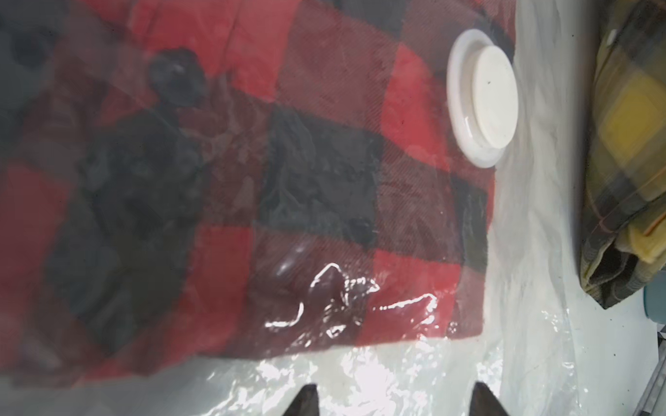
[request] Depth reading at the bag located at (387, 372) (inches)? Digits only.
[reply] 6.2
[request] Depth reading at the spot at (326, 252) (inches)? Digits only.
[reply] 4.8
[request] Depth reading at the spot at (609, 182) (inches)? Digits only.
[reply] 10.6
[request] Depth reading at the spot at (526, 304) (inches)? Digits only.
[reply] 9.4
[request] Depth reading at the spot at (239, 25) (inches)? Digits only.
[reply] 4.0
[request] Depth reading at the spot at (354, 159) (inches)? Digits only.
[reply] 4.8
